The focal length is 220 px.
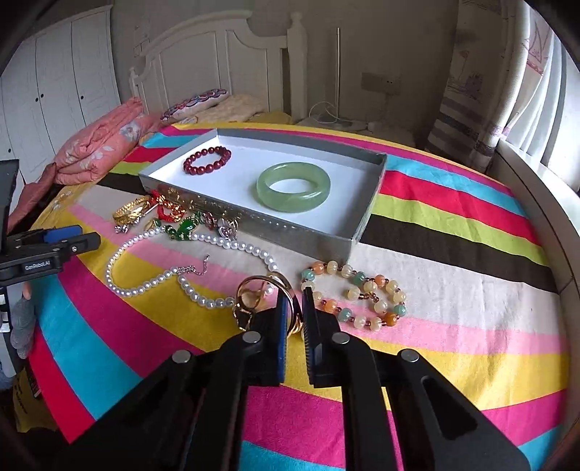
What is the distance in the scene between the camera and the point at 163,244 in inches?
7.73

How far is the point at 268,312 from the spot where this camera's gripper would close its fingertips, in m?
0.033

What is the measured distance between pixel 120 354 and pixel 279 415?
0.417 feet

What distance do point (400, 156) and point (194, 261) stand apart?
336mm

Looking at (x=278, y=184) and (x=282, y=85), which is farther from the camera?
(x=282, y=85)

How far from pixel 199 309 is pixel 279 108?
1135 mm

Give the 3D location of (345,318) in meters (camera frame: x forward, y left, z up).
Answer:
(0.139, -0.036, -0.052)

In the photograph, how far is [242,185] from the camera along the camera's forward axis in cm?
25.7

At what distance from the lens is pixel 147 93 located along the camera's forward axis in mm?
1216

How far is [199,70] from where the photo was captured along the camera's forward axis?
3.192 ft

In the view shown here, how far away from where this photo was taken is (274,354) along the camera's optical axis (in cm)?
7.2

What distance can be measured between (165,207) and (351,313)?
23.1 centimetres

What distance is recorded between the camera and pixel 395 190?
0.815 ft

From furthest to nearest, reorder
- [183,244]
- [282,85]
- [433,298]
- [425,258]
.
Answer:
[282,85], [183,244], [425,258], [433,298]

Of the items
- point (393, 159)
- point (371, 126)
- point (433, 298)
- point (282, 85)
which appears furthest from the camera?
point (282, 85)

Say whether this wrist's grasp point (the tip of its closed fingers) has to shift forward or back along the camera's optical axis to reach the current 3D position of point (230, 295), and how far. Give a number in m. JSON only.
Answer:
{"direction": "forward", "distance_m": 0.028}

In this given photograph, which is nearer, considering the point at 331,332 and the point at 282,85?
the point at 331,332

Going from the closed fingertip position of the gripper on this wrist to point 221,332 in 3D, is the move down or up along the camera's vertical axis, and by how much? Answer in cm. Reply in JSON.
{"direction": "down", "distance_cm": 2.6}

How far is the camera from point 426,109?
0.744 m

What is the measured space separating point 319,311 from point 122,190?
1.208 ft

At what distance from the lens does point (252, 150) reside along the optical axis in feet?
1.065

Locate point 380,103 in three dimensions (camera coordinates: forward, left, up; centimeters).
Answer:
(82.9, -40.9, 62.5)

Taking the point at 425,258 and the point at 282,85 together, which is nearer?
the point at 425,258

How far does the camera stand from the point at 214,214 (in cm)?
20.4

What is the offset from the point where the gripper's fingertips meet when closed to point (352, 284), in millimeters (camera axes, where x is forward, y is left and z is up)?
(32, -45, 3)

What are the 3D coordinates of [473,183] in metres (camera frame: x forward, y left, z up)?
(0.274, -0.307, 0.095)

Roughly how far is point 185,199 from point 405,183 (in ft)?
0.880
